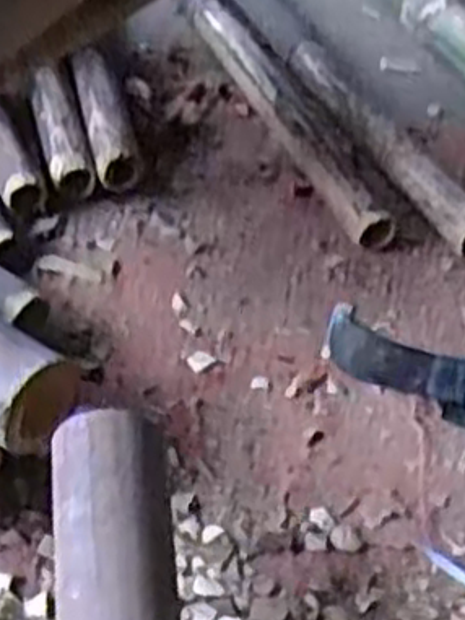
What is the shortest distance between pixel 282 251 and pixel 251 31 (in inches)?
9.08

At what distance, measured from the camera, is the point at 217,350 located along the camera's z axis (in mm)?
673

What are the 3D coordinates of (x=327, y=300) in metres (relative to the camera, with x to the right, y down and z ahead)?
(0.060, -0.005, 0.705)

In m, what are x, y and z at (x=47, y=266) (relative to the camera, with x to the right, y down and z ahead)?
(-0.115, -0.026, 0.712)

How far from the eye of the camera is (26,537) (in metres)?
0.577

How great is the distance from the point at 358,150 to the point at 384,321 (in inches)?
6.09

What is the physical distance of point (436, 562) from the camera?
570mm

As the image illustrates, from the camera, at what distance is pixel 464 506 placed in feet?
1.962

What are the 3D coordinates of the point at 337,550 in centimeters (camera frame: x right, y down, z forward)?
(5.5, 12.7, 57.8)

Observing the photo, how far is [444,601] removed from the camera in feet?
1.832

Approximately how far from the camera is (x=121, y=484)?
0.472m

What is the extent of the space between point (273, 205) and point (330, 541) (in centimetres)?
27.0

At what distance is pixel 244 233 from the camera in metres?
0.746

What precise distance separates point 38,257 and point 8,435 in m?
0.197

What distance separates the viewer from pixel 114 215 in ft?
2.464

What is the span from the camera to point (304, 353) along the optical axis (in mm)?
671
